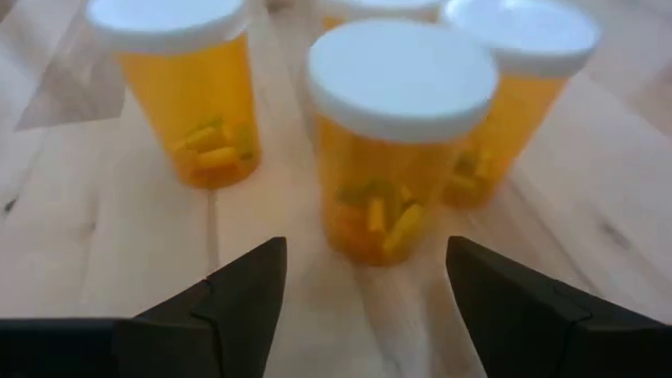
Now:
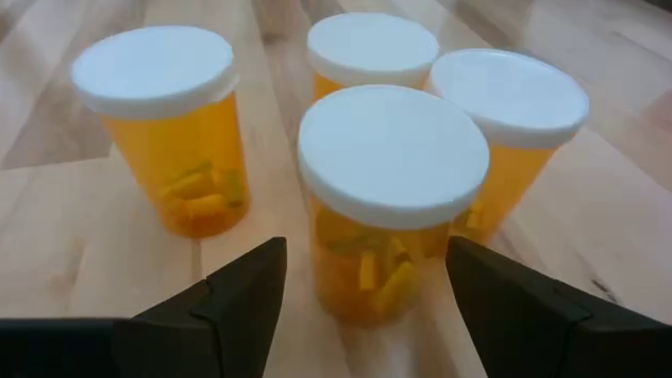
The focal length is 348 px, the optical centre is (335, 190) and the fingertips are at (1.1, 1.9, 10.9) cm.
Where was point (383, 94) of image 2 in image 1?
[390, 26]
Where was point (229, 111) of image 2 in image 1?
[240, 54]
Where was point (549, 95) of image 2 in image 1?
[559, 25]
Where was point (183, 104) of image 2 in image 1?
[194, 41]
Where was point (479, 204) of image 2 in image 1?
[487, 153]
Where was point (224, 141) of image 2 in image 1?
[236, 87]
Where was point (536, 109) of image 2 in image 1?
[546, 37]
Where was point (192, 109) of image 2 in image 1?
[204, 46]
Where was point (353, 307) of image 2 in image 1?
[366, 248]
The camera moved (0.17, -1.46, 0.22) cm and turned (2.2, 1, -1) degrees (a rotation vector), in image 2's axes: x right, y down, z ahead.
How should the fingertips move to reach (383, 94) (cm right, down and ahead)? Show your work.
Match in image 1: (390, 26)
Lens distortion: small
Without the rotation = (390, 26) rotated by (-2.2, -1, 1) degrees = (386, 43)
Parallax in y = 43 - 94 = -51 px
Pixels from centre = 43 - 190 = -147 px
Depth = (focal length · move down - pixels from centre · move ahead) / parallax = (348 · (-1.46) - (-147) · 0.22) / (-51) = (-508.08 - (-32.34)) / (-51) = -475.74 / (-51) = 9.3 cm
Right of the camera = (x - centre x) · depth / focal length = (383 - 335) · 9.3 / 348 = 1.3 cm
Down from the camera = (y - centre y) · depth / focal length = (94 - 190) · 9.3 / 348 = -2.6 cm
Offset = (right, down, depth) - fingertips = (1.3, -2.6, 9.3) - (1.1, 1.9, 10.9) = (0.2, -4.5, -1.6) cm
Is that point where the fingertips would close? no
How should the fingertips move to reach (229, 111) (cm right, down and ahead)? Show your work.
Match in image 1: (240, 54)
Lens distortion: small
Without the rotation = (240, 54) rotated by (-2.2, -1, 1) degrees = (237, 67)
Parallax in y = 67 - 111 = -44 px
Pixels from centre = 67 - 190 = -123 px
Depth = (focal length · move down - pixels from centre · move ahead) / parallax = (348 · (-1.46) - (-123) · 0.22) / (-44) = (-508.08 - (-27.06)) / (-44) = -481.02 / (-44) = 10.9 cm
Right of the camera = (x - centre x) · depth / focal length = (229 - 335) · 10.9 / 348 = -3.3 cm
Down from the camera = (y - centre y) · depth / focal length = (111 - 190) · 10.9 / 348 = -2.5 cm
Offset = (right, down, depth) - fingertips = (-3.3, -2.5, 10.9) - (1.1, 1.9, 10.9) = (-4.4, -4.4, 0.0) cm
Is that point where the fingertips would close? no
